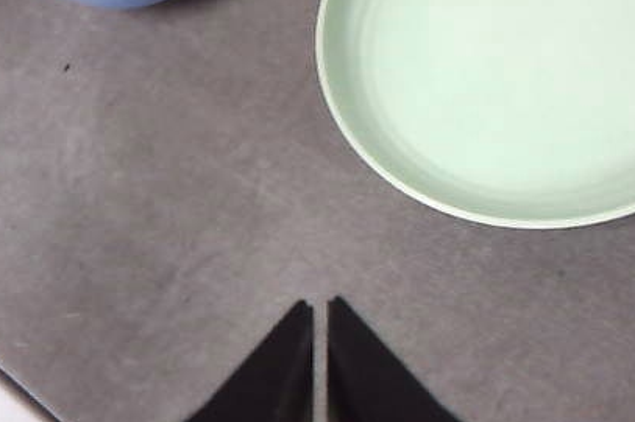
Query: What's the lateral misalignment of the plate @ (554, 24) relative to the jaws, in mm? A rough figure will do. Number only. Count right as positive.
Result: 112
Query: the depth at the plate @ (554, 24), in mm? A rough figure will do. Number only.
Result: 334
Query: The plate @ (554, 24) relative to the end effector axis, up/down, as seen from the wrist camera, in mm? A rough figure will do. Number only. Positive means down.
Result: -9
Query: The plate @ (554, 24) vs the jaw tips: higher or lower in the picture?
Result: higher
